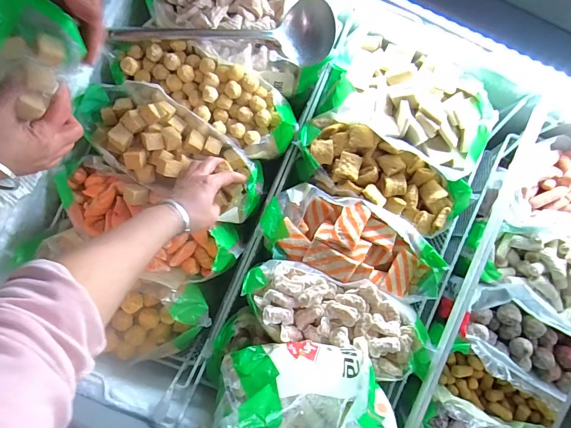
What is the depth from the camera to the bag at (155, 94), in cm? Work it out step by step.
Edges: (86, 91), (250, 215)
Real size parallel to the image plane ≈ 31.5 cm
Apparent size = √((250 − 86)² + (215 − 91)²) = 206 px
Focal length ≈ 360 px
Depth = focal length × real size ÷ apparent size = 360 × 31.5 ÷ 206 = 55.0 cm
